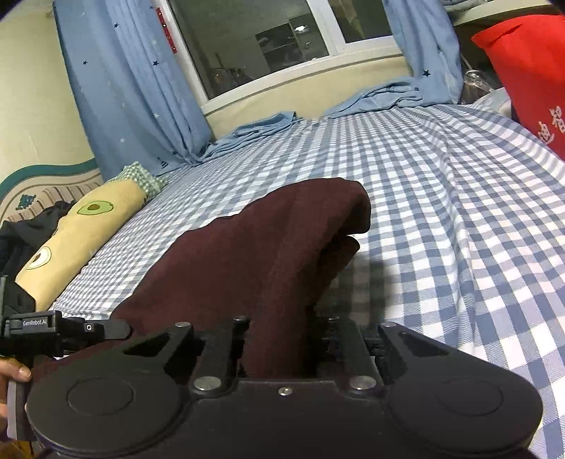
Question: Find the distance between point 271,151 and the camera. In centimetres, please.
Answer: 87.1 centimetres

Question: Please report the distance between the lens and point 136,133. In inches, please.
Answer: 53.9 inches

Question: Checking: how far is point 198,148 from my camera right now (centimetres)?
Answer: 128.4 centimetres

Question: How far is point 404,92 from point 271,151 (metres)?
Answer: 0.625 metres

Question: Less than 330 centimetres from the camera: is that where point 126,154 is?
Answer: yes

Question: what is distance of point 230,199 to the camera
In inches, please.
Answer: 23.0 inches

